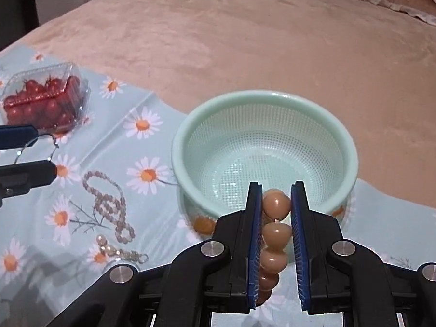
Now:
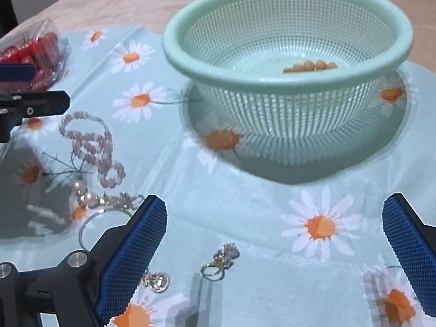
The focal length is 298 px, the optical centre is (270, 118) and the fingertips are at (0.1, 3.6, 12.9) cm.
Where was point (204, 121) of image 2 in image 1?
[194, 206]
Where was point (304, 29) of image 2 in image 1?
[285, 131]
